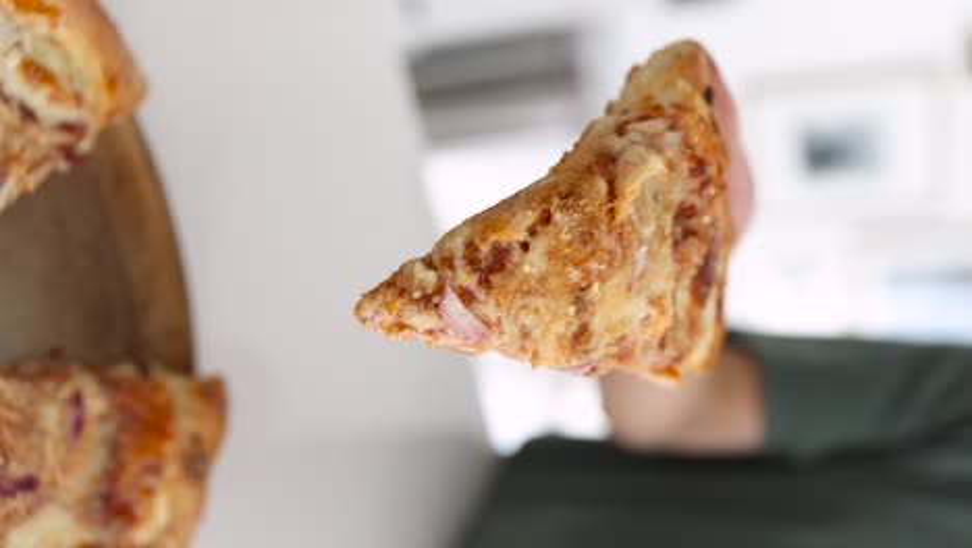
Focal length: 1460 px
Question: Depth estimate for the red onion slice at (x=462, y=318), please. No need to be exact. Reply in plain English.
Answer: I'd estimate 43 centimetres.

Question: Identify the one closer to the camera: point (x=578, y=208) or point (x=65, y=333). Reply in plain English.
Answer: Point (x=578, y=208), I think.

Question: Find the depth of the pizza slice at (x=592, y=245). No need to be exact. Reply in plain English.
Answer: Roughly 45 centimetres.

